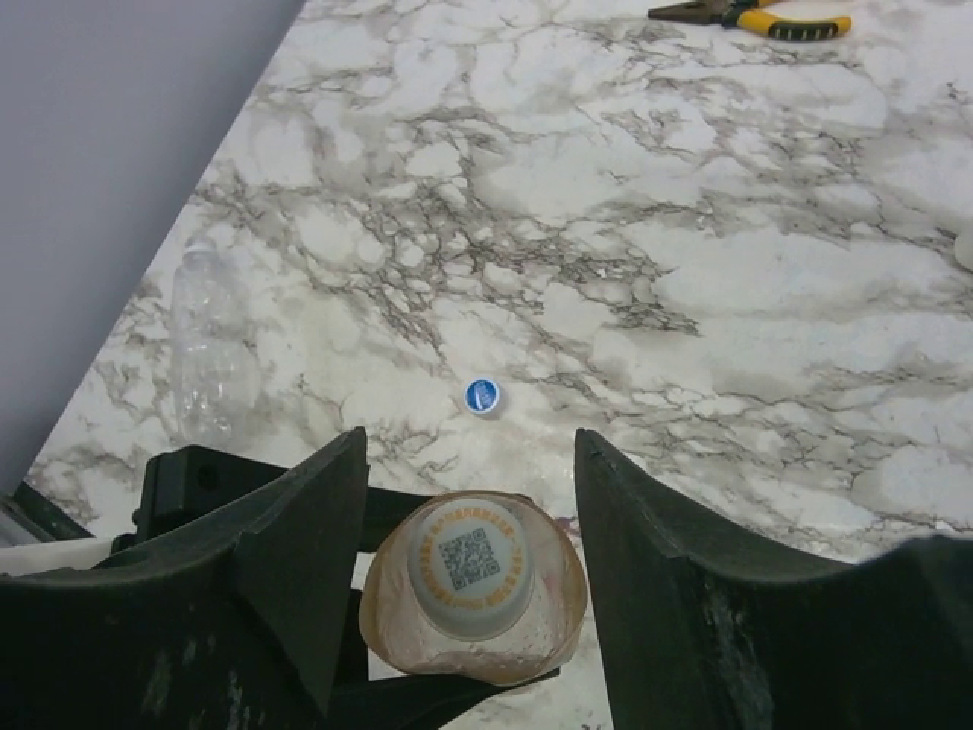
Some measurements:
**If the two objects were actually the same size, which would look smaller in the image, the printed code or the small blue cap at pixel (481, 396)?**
the small blue cap

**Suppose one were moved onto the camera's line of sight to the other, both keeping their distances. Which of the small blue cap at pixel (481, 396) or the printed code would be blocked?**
the small blue cap

